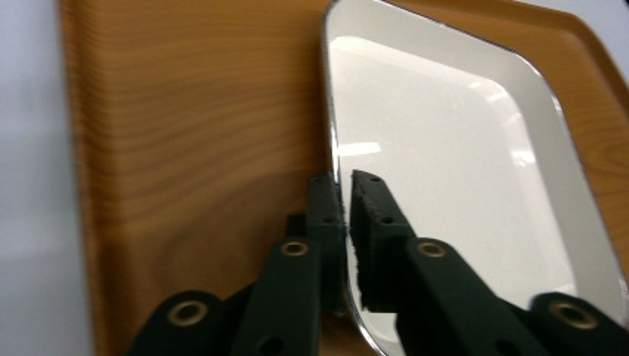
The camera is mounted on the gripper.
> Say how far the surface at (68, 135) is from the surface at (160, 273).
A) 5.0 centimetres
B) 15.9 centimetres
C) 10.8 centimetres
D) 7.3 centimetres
A) 5.0 centimetres
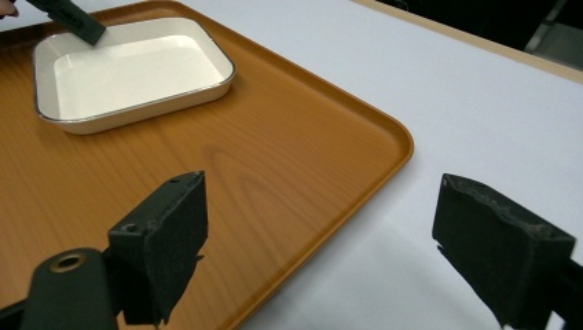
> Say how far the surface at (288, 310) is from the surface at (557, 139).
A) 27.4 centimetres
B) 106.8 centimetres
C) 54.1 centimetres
A) 27.4 centimetres
